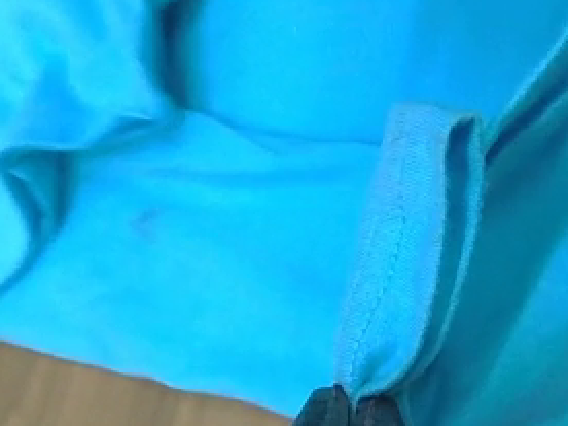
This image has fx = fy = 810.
Input: Can you tell how far the surface at (159, 155) is from the camera?
A: 0.14 metres
B: 0.30 metres
C: 0.63 metres
D: 1.35 metres
Output: B
Input: Of the surface at (540, 25) and the surface at (210, 385), which has the smaller depth?
A: the surface at (540, 25)
B: the surface at (210, 385)
Output: A
Input: Between the surface at (540, 25) and the surface at (210, 385), what's the distance?
A: 0.02 metres
B: 0.16 metres
C: 0.07 metres
D: 0.04 metres
Output: B
Input: Next: the surface at (416, 346) or the surface at (215, 245), which is closer to the camera?
A: the surface at (215, 245)
B: the surface at (416, 346)
Output: B
Input: which is deeper the surface at (95, 247) or the surface at (305, 311)
A: the surface at (95, 247)
B: the surface at (305, 311)
Output: A
